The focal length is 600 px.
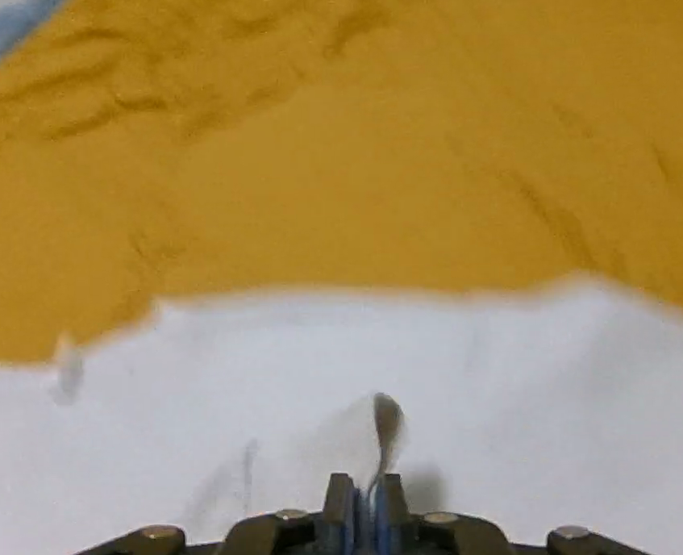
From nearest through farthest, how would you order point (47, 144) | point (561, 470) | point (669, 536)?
point (669, 536) → point (561, 470) → point (47, 144)

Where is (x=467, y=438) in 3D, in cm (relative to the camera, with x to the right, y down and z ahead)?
(4.9, 6.2, 22.4)

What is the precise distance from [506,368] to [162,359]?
0.583 feet

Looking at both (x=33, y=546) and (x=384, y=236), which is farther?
(x=384, y=236)

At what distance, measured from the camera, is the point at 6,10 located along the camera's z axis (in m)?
1.114

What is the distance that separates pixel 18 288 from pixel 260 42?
1.553 ft

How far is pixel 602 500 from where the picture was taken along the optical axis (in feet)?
0.601

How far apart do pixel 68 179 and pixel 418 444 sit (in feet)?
1.803

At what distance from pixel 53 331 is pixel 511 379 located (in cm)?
30.9

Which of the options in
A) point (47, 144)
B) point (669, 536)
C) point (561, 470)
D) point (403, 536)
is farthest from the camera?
point (47, 144)

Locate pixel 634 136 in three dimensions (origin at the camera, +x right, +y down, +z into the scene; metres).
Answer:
(0.195, -0.099, 0.365)

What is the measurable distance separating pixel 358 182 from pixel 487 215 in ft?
0.334

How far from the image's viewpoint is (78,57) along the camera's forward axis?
97.5 cm

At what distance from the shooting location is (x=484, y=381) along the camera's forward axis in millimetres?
241

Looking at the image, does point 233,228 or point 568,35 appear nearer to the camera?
point 233,228

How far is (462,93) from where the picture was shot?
47.7 cm

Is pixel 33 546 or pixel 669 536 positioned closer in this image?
pixel 669 536

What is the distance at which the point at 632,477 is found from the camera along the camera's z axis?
18.5cm

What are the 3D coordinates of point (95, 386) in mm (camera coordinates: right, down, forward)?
(-140, 59, 317)

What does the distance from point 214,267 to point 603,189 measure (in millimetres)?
240

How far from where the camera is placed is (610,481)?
7.38 inches

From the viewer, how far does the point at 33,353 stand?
1.218 feet

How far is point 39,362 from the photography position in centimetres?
36.1
